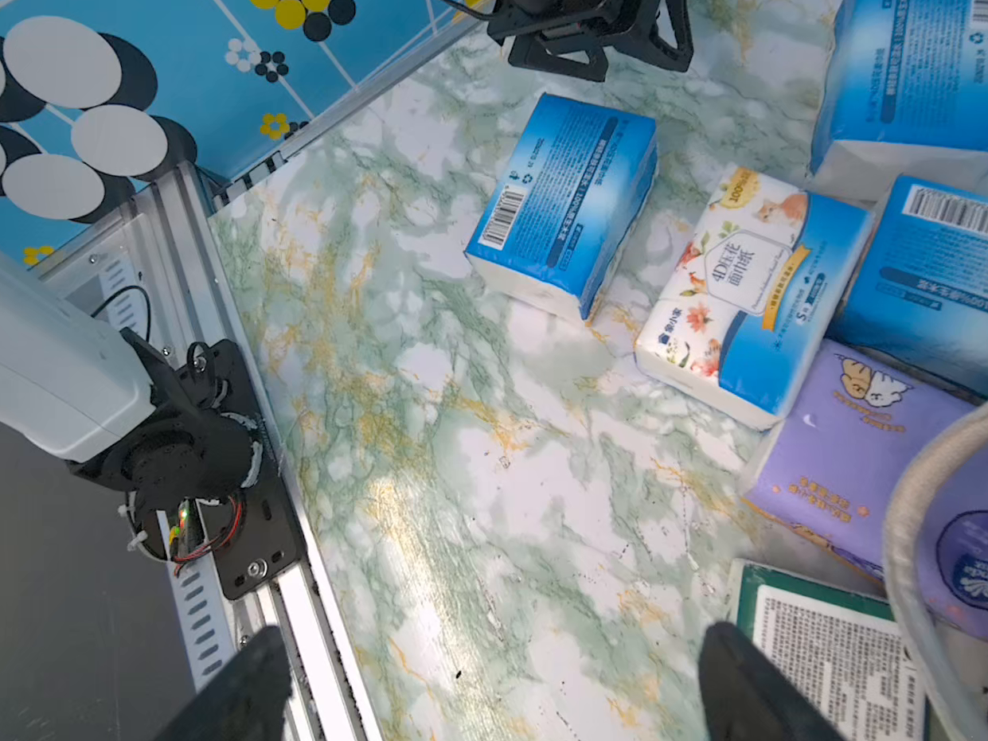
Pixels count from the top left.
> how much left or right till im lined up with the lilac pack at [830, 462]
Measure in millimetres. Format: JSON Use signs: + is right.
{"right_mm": 188}
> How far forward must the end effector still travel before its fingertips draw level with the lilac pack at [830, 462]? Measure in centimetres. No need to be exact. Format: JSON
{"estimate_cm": 18}
